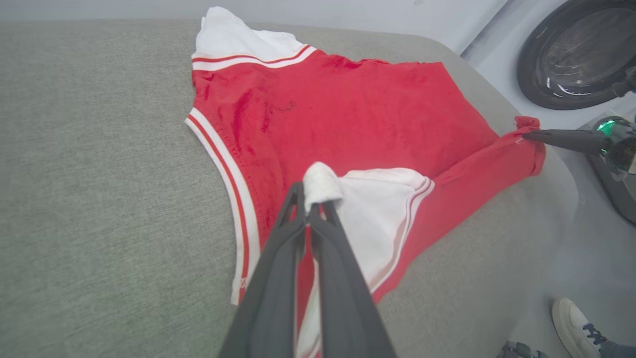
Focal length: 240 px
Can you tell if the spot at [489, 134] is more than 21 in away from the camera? nope
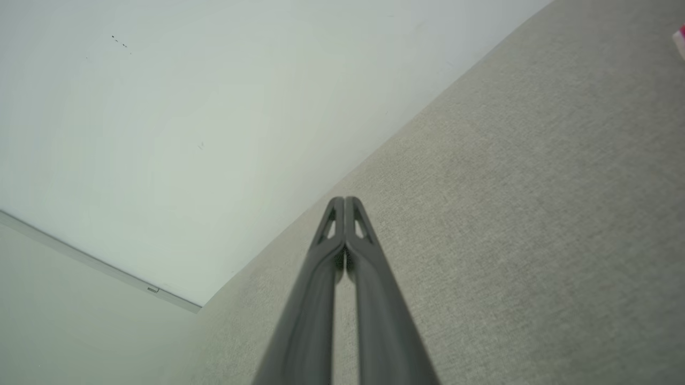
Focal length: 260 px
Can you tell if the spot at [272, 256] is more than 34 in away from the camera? nope
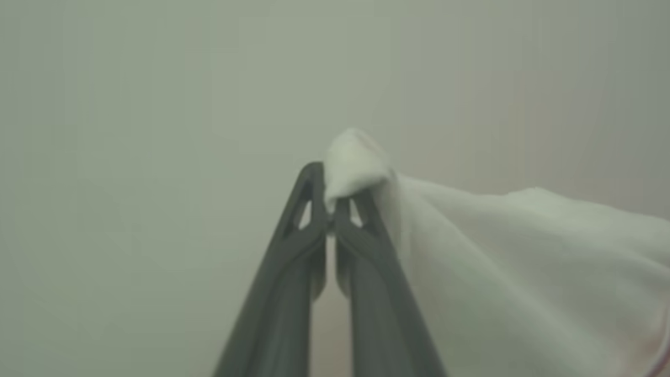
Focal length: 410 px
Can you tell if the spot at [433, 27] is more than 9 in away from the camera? yep
